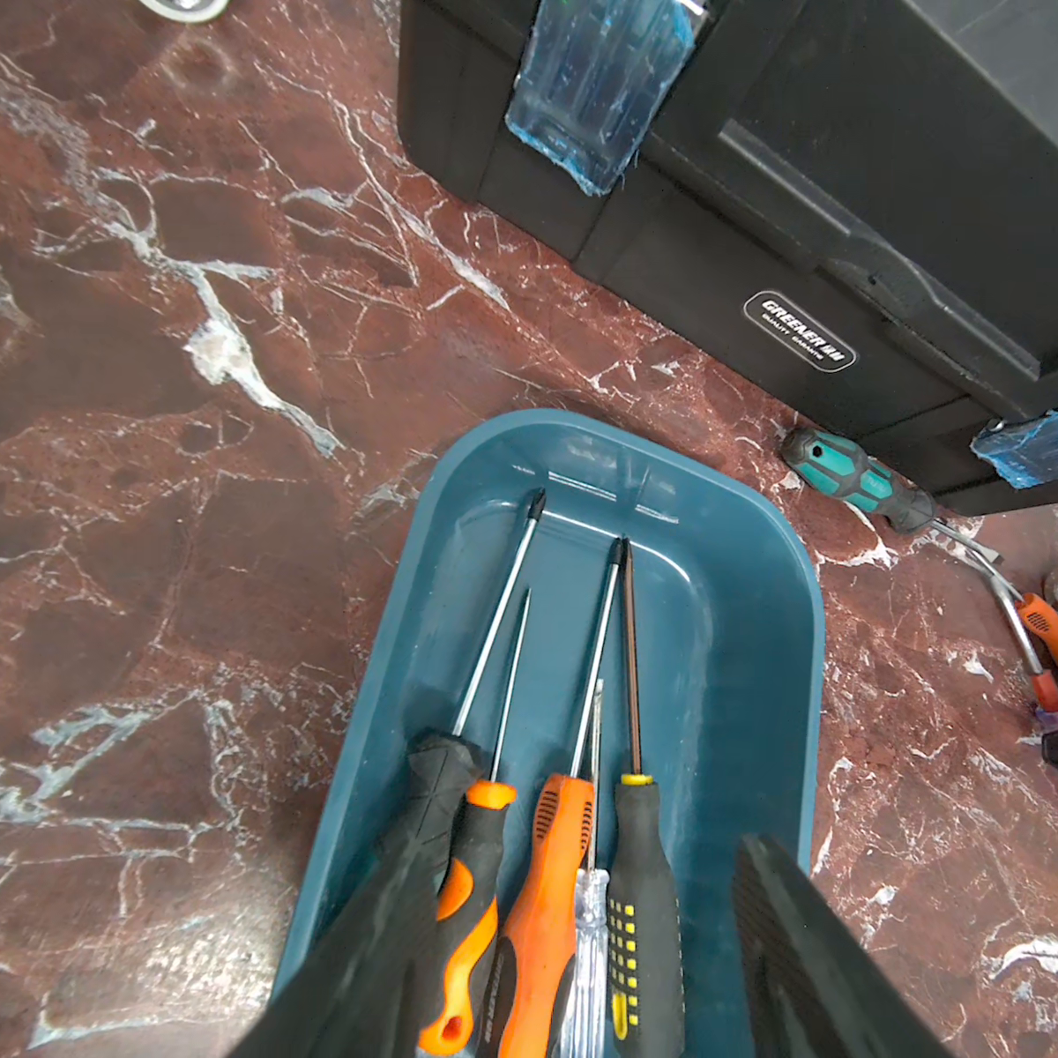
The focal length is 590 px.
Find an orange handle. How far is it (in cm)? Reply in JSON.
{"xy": [540, 938], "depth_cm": 21.0}
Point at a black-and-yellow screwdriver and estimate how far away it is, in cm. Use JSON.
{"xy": [646, 979], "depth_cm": 22.1}
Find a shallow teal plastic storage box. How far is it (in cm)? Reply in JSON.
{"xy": [728, 589], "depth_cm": 27.7}
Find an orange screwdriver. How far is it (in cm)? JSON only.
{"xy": [464, 938], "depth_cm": 20.2}
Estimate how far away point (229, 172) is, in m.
0.25
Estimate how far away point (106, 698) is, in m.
0.20
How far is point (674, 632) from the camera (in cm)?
28.2
